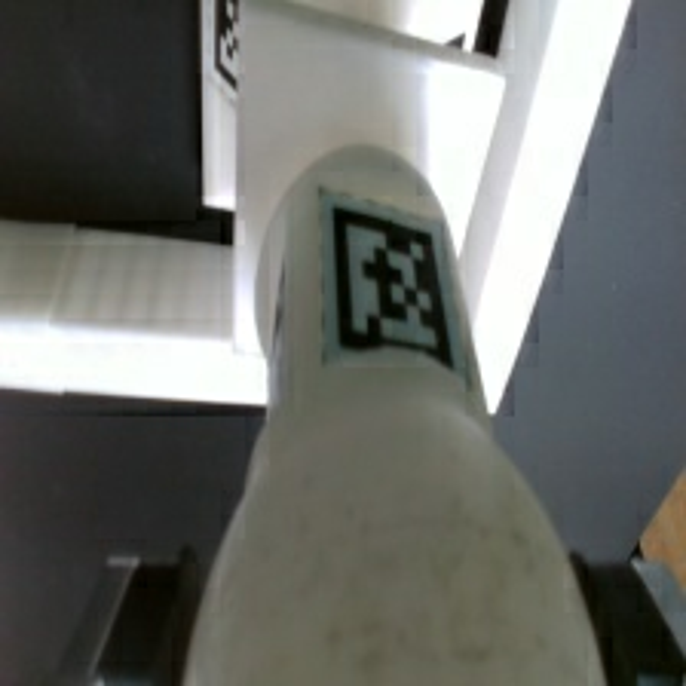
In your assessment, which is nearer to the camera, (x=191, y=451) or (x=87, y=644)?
(x=87, y=644)

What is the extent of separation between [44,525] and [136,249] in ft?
0.46

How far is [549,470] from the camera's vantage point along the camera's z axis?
27.5cm

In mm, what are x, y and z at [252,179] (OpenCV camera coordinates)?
(-22, -20, 110)

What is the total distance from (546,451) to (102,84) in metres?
0.23

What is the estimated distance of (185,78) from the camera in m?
0.17

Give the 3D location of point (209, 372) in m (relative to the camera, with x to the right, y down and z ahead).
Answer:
(-0.051, 0.007, 0.180)

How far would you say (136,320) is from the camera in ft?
0.56

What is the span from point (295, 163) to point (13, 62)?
11.5cm

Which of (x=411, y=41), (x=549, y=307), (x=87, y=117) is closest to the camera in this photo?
(x=411, y=41)

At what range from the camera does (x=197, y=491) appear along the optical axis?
0.26 m

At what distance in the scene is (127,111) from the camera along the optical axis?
0.556 feet

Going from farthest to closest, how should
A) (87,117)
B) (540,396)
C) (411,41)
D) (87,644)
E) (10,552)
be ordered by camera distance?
1. (10,552)
2. (540,396)
3. (87,117)
4. (411,41)
5. (87,644)

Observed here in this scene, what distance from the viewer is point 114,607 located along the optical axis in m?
0.09

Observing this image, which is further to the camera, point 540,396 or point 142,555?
point 142,555

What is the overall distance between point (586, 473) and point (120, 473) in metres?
0.26

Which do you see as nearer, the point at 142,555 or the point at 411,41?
the point at 411,41

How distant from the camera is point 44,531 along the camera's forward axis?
0.27m

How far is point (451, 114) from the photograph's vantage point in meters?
0.11

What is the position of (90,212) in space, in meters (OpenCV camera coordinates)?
(-0.098, -0.027, 0.186)

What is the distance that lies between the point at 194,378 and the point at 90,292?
1.57 inches

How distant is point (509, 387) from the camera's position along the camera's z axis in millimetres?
242

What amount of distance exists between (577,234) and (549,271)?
0.045 feet
